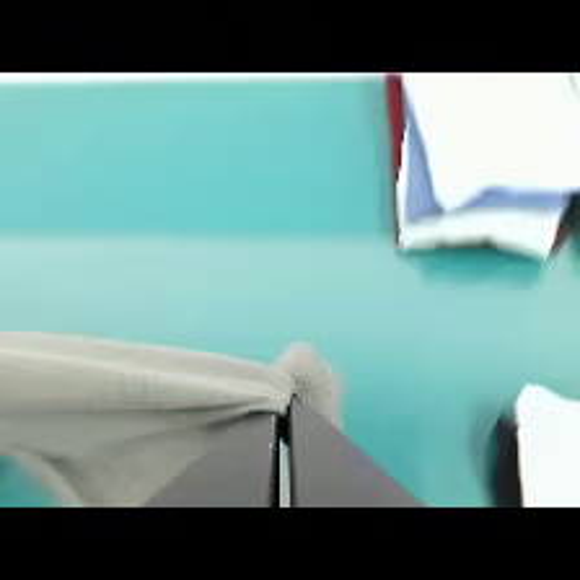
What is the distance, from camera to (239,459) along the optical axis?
0.12 metres

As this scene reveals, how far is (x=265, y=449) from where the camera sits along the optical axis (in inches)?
5.09

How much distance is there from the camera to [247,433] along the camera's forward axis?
13.6 centimetres

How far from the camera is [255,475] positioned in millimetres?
117

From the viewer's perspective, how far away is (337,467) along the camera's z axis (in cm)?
11.8

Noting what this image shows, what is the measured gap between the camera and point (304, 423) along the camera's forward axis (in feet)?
0.47

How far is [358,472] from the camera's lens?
11.5 cm

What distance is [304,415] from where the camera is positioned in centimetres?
14.8
